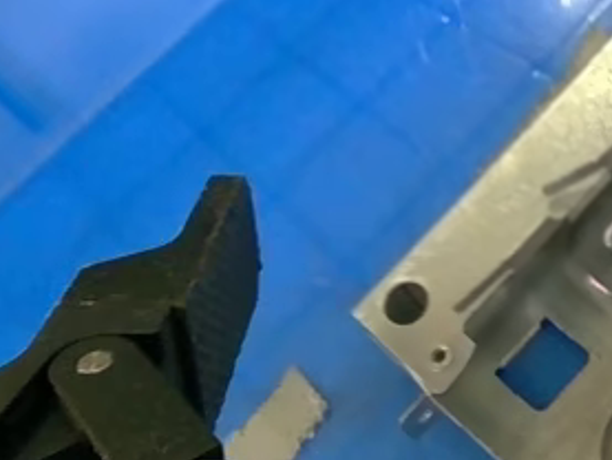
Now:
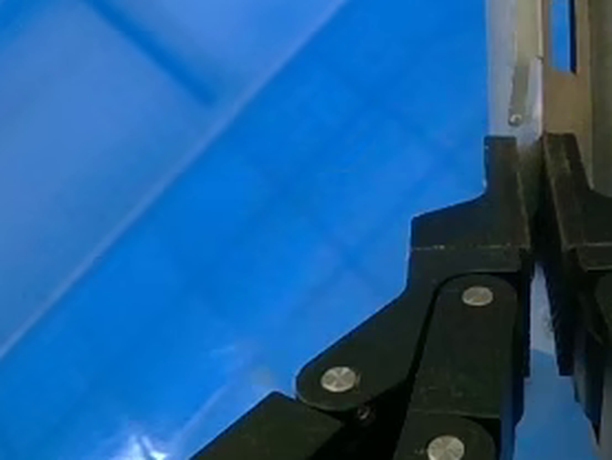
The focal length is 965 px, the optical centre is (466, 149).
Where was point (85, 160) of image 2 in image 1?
out of view
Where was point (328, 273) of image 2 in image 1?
hidden
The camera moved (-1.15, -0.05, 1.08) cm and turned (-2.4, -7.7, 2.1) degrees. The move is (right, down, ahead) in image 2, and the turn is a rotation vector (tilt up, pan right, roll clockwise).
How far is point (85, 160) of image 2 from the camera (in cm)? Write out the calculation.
Same point in image 1: out of view, so can't triangulate
Depth ~ 25.2 cm
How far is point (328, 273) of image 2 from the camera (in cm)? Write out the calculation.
Same point in image 1: hidden, so can't triangulate
Depth ~ 22.7 cm
